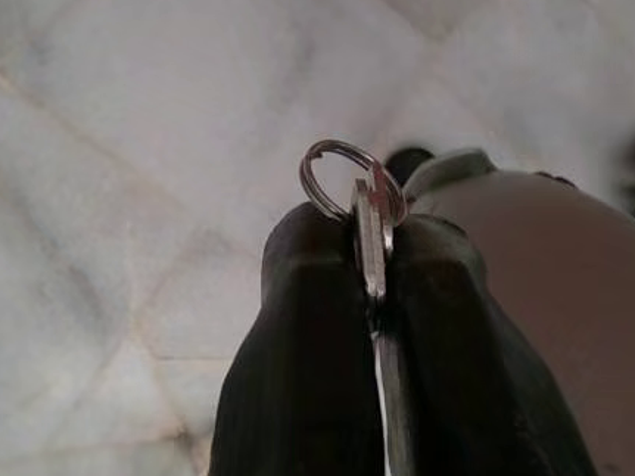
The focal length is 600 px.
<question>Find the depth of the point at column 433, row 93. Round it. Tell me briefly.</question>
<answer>58 centimetres.</answer>
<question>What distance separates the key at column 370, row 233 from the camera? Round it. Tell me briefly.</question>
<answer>8 centimetres, roughly.</answer>
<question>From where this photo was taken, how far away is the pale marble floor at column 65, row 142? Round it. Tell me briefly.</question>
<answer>The camera is 60 centimetres from the pale marble floor at column 65, row 142.</answer>
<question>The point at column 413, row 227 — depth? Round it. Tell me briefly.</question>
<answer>Roughly 8 centimetres from the viewpoint.</answer>
